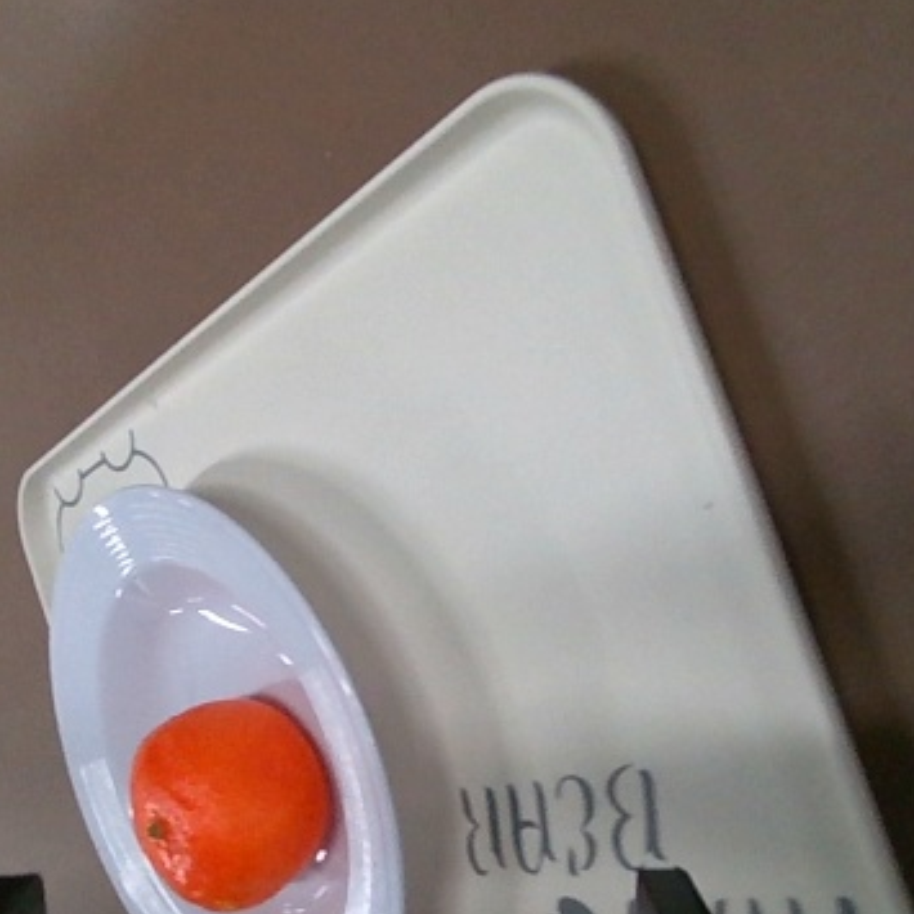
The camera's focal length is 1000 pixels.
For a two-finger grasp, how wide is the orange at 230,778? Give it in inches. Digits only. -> 2.7
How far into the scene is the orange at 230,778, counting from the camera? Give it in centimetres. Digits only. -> 34.5
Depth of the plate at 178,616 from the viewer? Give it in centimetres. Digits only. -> 41.5
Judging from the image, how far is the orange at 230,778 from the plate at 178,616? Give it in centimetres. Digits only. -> 9.2
